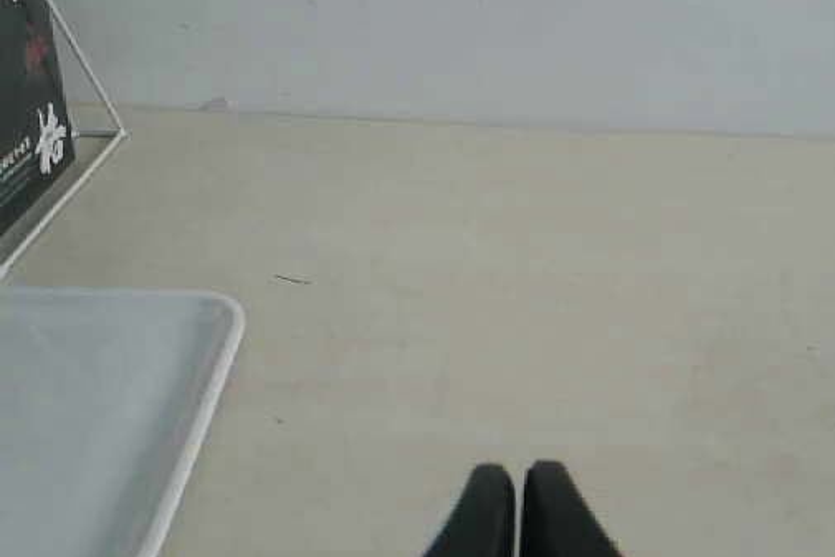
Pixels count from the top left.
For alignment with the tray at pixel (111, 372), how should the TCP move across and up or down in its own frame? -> left 196 mm, then down 96 mm
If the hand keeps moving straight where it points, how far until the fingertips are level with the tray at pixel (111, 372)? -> roughly 259 mm
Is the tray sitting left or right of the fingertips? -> left
